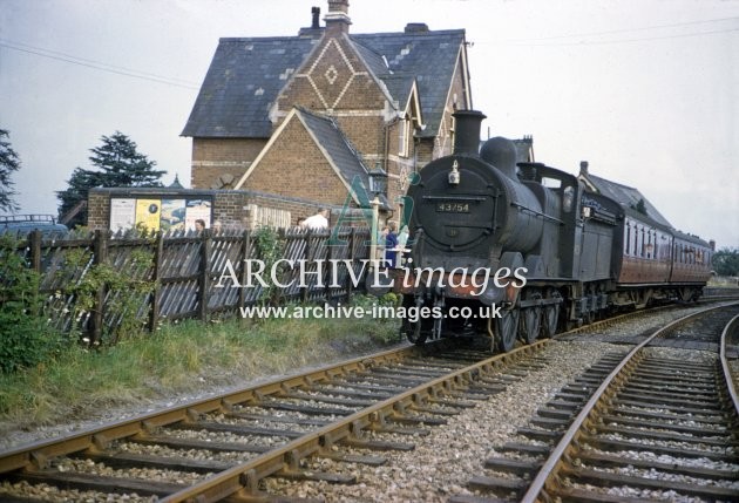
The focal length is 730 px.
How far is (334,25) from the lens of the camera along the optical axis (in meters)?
27.8

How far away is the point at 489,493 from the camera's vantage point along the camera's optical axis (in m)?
4.86

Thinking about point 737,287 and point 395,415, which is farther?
point 737,287

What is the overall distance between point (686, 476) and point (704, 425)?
7.19ft

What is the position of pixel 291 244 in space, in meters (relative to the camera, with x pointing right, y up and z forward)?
(-1.41, 0.13, 13.16)

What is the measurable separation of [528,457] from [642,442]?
1339mm

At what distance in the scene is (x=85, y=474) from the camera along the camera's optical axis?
470cm

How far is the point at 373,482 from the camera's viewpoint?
194 inches

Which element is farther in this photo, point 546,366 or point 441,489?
point 546,366

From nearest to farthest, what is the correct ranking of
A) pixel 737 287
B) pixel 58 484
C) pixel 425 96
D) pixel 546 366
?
1. pixel 58 484
2. pixel 546 366
3. pixel 425 96
4. pixel 737 287

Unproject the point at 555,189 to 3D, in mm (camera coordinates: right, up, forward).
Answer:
(3507, 1173, 13758)

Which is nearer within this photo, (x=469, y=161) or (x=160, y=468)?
(x=160, y=468)

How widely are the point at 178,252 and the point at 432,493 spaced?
6.49m

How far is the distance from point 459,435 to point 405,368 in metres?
3.57

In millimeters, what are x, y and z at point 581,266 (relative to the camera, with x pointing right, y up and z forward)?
(4166, -300, 14352)

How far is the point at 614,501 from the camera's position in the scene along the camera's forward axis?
4707 millimetres

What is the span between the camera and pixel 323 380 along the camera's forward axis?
8594 mm

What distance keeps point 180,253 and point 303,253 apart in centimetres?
364

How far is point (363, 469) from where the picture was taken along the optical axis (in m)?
5.23

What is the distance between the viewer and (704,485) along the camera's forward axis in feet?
16.9

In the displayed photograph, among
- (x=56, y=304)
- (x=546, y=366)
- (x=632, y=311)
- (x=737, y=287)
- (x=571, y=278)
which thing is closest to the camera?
(x=56, y=304)

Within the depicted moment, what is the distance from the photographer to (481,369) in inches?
382

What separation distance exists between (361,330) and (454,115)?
13.0 ft
